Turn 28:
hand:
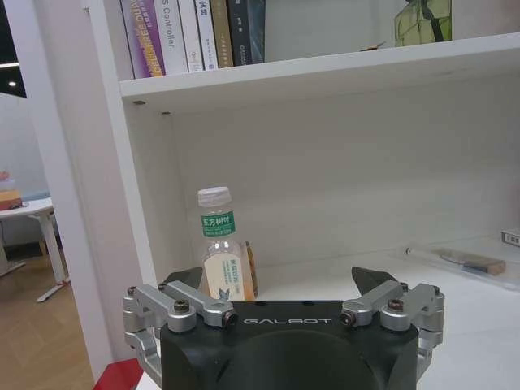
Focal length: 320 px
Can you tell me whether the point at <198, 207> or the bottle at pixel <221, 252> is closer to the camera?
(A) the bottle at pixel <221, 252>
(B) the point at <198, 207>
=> (A)
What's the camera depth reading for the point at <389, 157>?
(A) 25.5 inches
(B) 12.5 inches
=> (A)
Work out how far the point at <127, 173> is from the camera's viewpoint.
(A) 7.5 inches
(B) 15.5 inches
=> (B)
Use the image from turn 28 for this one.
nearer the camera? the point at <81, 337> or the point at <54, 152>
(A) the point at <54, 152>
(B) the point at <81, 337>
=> (A)
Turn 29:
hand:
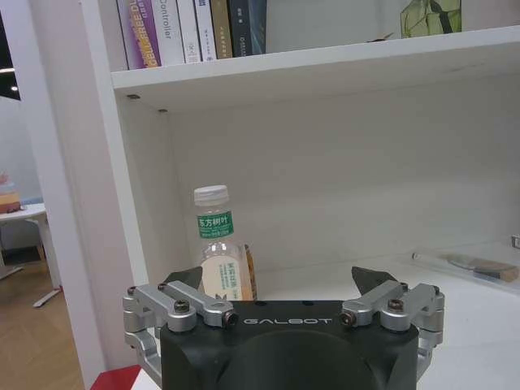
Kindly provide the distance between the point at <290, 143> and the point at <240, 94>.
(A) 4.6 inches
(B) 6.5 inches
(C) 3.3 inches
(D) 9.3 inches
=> (B)
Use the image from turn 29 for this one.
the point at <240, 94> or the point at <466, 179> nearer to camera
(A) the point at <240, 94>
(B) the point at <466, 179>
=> (A)
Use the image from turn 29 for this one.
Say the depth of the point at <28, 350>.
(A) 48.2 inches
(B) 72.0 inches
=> (B)
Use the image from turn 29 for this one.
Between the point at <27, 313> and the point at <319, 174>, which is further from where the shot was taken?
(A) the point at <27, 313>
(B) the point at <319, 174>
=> (A)
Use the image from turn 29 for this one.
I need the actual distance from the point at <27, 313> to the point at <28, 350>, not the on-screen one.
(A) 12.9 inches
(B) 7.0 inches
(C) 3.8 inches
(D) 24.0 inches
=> (D)
